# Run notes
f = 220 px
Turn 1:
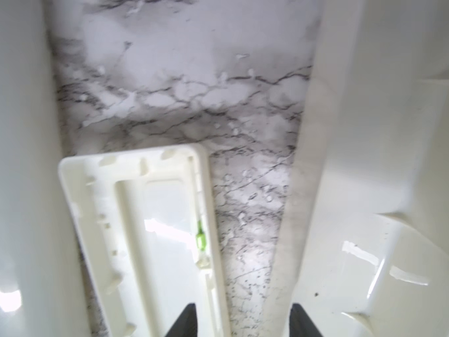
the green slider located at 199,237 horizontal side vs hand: left
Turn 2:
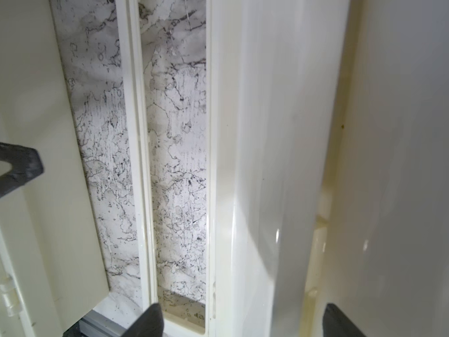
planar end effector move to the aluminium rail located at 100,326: 19.4 cm left; 18.9 cm down
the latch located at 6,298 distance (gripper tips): 22.2 cm
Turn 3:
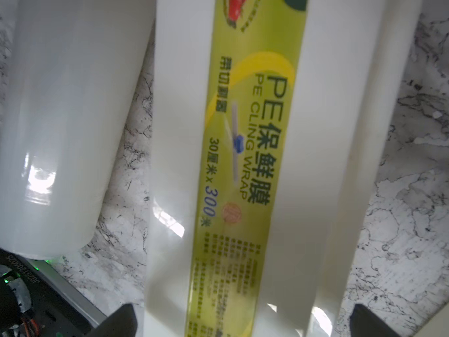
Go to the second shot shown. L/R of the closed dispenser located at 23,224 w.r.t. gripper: left
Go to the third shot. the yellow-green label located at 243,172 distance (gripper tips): 6.0 cm
